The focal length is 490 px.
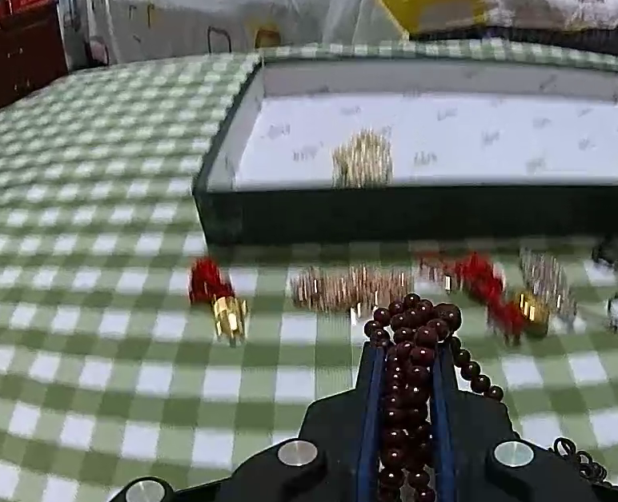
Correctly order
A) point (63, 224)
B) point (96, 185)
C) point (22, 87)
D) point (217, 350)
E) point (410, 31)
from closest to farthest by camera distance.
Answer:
1. point (217, 350)
2. point (63, 224)
3. point (96, 185)
4. point (410, 31)
5. point (22, 87)

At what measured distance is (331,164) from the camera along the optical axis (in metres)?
0.308

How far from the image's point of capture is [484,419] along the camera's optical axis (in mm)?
89

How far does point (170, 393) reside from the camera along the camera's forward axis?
183 millimetres

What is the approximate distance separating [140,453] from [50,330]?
88 mm

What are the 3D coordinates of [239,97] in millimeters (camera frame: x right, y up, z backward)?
(-51, 107, -334)

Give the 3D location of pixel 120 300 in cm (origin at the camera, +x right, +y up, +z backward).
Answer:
(-9.2, -2.4, -22.7)

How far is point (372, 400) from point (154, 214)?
0.219 metres

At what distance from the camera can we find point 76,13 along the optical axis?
190.1 centimetres

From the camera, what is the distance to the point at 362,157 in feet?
0.947

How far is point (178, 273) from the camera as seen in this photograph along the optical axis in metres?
0.239

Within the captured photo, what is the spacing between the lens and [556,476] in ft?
0.218

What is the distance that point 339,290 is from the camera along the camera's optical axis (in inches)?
8.50

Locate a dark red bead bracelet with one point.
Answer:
(408,402)

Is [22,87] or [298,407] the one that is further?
[22,87]

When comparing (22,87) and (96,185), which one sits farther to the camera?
(22,87)

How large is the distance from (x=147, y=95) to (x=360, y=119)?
22.2cm

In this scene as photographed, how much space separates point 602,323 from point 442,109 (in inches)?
9.20
